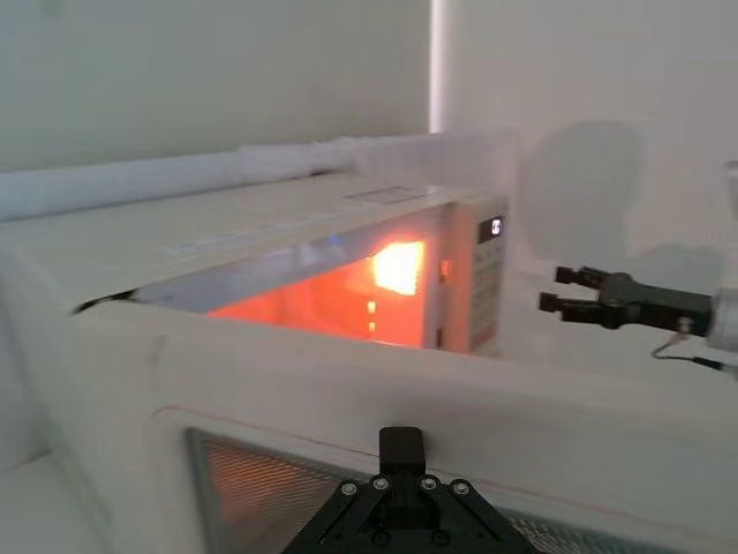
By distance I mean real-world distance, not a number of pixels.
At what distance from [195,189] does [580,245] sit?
905mm

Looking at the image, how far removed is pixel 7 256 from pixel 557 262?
108.5cm

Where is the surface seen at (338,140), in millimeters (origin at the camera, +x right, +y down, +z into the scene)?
(-54, -214, 715)

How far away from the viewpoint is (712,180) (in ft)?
3.074

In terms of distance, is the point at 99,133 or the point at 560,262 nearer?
the point at 99,133

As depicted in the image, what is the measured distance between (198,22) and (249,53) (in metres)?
0.089

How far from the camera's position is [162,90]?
23.48 inches

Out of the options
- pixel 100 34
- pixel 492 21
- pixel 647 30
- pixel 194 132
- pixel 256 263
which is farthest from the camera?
pixel 492 21

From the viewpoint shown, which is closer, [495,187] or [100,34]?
[100,34]

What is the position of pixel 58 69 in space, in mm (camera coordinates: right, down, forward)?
(-349, -230, 502)

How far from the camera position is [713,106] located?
90.1cm

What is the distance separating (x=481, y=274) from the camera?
1.639 ft

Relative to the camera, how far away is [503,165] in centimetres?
108.7

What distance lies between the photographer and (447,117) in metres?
1.161

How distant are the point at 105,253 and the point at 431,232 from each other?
0.283 metres

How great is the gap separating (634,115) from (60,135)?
3.400 feet

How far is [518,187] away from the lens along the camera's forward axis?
113.0 cm

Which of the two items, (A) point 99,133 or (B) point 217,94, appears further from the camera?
(B) point 217,94

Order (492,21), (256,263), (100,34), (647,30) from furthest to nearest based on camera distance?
(492,21)
(647,30)
(100,34)
(256,263)

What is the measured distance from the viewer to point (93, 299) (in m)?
0.231

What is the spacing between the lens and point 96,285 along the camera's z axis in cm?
25.0

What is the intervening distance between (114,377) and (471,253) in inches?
13.75

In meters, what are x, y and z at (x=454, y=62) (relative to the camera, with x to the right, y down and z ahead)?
(0.200, -0.524, 1.112)
